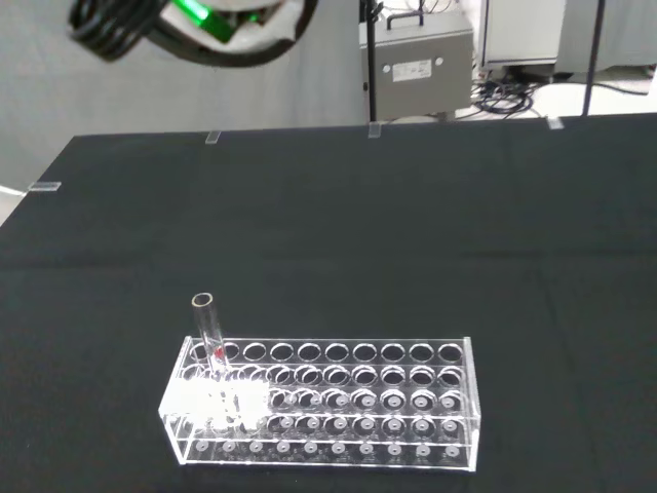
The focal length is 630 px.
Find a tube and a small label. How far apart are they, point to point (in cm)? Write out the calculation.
Tube: at (205, 327), depth ≈ 49.2 cm
Small label: at (416, 70), depth ≈ 202.8 cm
Gap in the image plane ≈ 73.5 cm
Depth gap = 202.8 − 49.2 = 153.6 cm
Distance = √(gap in the image plane² + depth gap²) = √(73.5² + 153.6²) = 170.3 cm
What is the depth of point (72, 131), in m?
1.61
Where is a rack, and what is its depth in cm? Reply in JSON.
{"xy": [326, 403], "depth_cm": 53.1}
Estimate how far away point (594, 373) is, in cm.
58.4
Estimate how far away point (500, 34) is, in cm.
240.5
